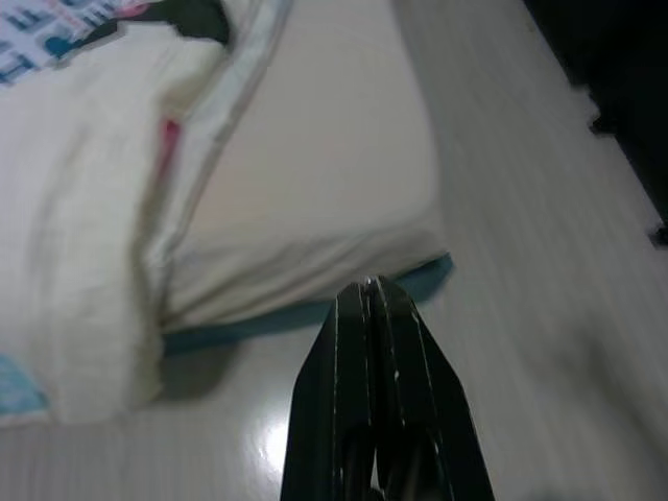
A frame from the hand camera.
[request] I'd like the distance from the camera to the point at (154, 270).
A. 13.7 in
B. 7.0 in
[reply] A
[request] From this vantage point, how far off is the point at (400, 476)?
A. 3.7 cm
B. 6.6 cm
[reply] B
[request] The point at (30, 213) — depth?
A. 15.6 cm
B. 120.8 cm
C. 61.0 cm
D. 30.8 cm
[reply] D
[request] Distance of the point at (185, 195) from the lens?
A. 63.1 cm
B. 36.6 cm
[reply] B
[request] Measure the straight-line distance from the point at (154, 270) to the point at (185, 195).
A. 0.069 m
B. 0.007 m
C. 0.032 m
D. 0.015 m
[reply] A
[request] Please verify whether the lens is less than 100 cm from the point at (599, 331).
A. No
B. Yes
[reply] B
